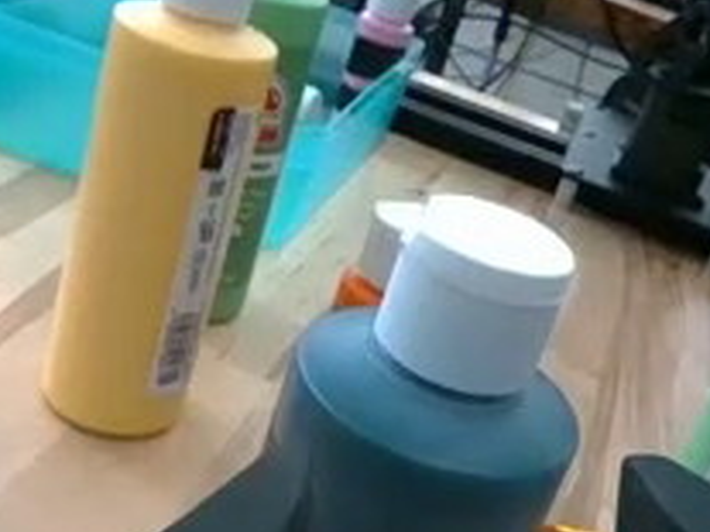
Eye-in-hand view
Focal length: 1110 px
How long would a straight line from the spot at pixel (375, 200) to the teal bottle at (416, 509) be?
54.9 cm
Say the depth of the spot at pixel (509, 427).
16.9 cm
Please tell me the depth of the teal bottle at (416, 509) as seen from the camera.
16.3 cm
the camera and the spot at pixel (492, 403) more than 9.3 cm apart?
yes
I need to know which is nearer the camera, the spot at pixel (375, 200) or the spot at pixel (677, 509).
the spot at pixel (677, 509)
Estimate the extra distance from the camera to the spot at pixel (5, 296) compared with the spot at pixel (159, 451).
6.5 cm
